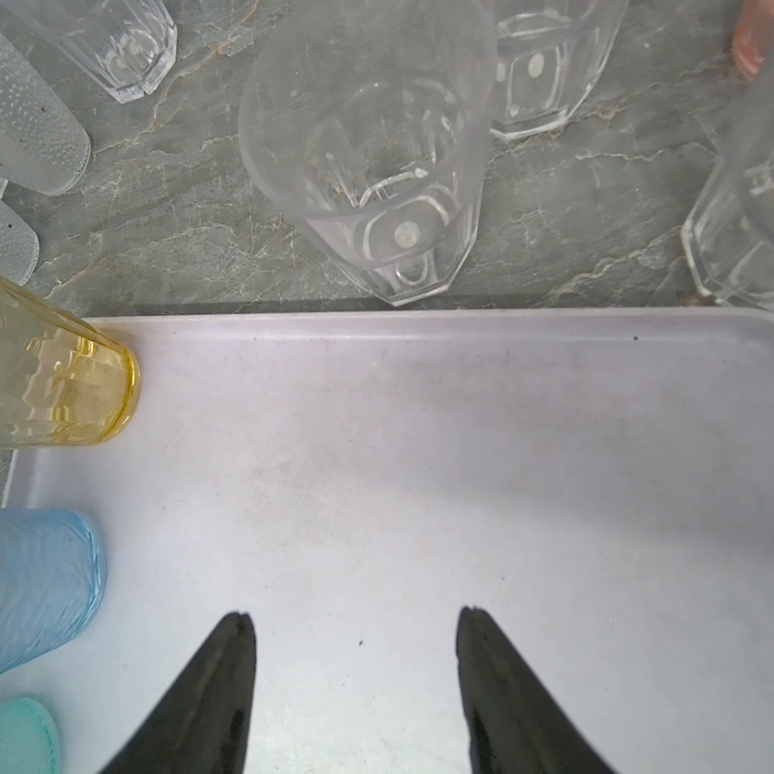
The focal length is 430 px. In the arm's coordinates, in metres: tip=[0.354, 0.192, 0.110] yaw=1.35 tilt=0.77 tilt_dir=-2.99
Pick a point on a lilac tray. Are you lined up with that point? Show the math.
Lilac tray: pixel (484, 469)
Going straight down, the gripper lands at: (424, 565)
Gap right in the picture ≈ 0.028 m
Gap up in the picture ≈ 0.037 m
Picture right, in the arm's axes = (cos(yaw), sin(yaw)) = (cos(1.35), sin(1.35)) = (0.219, 0.976)
Picture up, in the arm's axes = (-sin(yaw), cos(yaw)) = (-0.976, 0.219)
Move = gap right × picture right + gap up × picture up = 0.028 × (0.219, 0.976) + 0.037 × (-0.976, 0.219) = (-0.030, 0.035) m
New position = tip + move = (0.354, 0.192) + (-0.030, 0.035) = (0.324, 0.227) m
Length of the move = √((-0.030)² + 0.035²) = 0.046 m
Lined up (within 0.02 m)? 0.046 ≥ 0.02, so no
